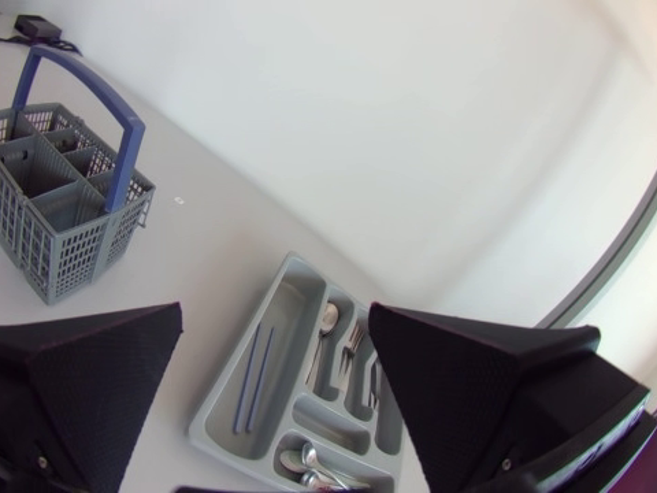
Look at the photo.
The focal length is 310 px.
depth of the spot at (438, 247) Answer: Roughly 780 millimeters.
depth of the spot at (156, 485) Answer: Roughly 188 millimeters.
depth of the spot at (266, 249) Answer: Roughly 594 millimeters.
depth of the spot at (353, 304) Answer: Roughly 544 millimeters.
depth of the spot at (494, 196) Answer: Roughly 705 millimeters.
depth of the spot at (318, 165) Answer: Roughly 738 millimeters.
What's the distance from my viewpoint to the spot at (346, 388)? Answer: Approximately 457 millimeters.
